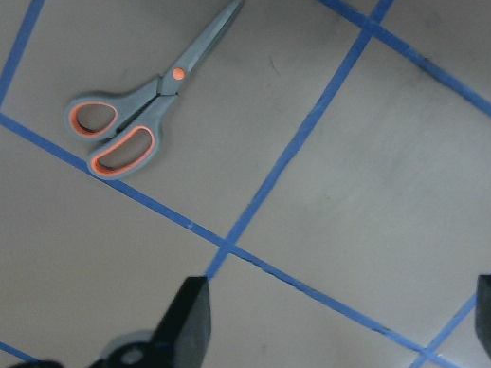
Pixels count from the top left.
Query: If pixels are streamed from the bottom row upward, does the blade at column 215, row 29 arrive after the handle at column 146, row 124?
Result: Yes.
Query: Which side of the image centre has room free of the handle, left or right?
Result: Right.
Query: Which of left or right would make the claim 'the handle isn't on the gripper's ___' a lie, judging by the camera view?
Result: Left.
